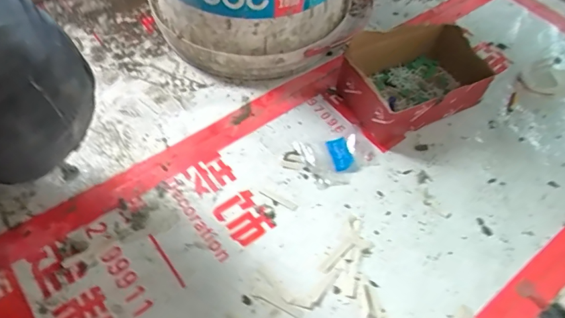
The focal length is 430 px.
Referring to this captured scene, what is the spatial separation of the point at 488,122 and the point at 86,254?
0.576 metres

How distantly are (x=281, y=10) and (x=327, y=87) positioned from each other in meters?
0.140

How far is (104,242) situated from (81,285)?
0.051m

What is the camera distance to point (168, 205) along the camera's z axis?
527 mm

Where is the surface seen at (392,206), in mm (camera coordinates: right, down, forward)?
(140, 60, 549)

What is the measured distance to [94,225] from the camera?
19.89 inches

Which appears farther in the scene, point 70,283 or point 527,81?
point 527,81

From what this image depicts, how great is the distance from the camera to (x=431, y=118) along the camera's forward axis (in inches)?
24.38

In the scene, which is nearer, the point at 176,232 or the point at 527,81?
the point at 176,232

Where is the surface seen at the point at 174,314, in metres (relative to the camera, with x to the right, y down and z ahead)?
(-0.113, 0.163, 0.454)

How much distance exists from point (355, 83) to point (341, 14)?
0.166 metres

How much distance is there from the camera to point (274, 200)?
0.539m

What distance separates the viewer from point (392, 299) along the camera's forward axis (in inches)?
18.84

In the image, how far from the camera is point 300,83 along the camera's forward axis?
2.179 ft

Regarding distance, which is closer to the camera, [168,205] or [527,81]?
[168,205]

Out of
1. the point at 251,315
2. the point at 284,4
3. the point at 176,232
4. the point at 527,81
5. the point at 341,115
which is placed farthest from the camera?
the point at 527,81

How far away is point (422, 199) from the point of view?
558 mm

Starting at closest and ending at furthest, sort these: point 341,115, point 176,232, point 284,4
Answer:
1. point 176,232
2. point 284,4
3. point 341,115

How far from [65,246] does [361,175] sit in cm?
36.4

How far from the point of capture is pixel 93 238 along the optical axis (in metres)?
0.496

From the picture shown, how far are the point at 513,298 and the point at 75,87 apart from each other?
49.8 centimetres

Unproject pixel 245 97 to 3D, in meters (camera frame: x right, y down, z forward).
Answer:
(-0.055, -0.089, 0.632)

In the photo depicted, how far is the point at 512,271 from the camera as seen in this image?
0.513 meters
